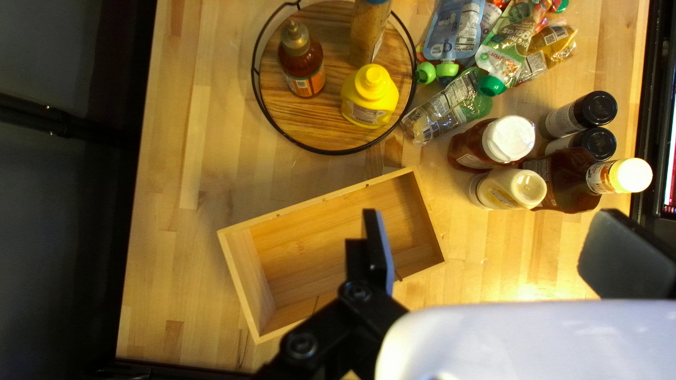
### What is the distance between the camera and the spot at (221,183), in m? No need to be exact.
approximately 0.58 meters

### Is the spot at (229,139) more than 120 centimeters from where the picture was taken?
no

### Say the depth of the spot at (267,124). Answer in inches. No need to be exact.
approximately 23 inches

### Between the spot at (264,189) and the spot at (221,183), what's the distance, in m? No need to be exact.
approximately 0.07 meters

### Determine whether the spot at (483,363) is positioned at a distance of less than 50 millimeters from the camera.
no

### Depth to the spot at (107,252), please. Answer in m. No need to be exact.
approximately 0.75 meters

